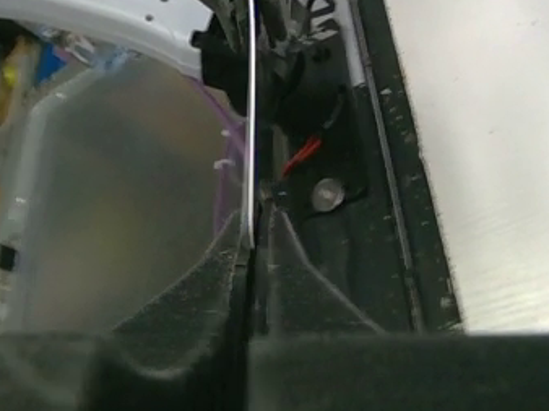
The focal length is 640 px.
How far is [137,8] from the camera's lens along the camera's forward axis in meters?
0.45

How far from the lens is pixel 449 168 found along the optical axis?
459 mm

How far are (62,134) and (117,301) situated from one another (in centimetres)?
32.4

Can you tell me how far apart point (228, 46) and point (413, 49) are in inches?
6.76

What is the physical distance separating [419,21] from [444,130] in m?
0.12

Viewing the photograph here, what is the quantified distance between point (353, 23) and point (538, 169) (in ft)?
0.81

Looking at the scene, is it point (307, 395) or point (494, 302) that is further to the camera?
point (494, 302)

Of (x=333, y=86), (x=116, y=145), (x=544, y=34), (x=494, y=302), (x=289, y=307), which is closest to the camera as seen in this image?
(x=289, y=307)

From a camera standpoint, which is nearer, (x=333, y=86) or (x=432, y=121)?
(x=432, y=121)

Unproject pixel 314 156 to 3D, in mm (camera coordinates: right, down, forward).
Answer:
(34, -42, 542)

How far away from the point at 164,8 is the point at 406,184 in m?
0.22

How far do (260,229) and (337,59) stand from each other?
1.540 ft

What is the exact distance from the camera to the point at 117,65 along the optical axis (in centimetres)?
84.6

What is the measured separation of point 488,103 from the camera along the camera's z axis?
458 millimetres

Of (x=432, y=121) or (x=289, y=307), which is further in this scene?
(x=432, y=121)

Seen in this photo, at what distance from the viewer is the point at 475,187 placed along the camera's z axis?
44.0cm

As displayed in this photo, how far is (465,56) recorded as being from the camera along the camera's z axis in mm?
487

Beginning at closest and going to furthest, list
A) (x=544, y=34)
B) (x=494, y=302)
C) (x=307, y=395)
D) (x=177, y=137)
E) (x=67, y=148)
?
1. (x=307, y=395)
2. (x=494, y=302)
3. (x=544, y=34)
4. (x=177, y=137)
5. (x=67, y=148)

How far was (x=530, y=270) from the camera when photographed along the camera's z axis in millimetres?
395

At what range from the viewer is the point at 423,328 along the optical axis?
1.417 ft

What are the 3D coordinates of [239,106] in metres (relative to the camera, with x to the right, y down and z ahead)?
(-0.028, -0.081, 0.513)

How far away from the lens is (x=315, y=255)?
505 millimetres

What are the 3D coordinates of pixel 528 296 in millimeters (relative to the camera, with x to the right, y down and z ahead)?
(154, 55, 390)
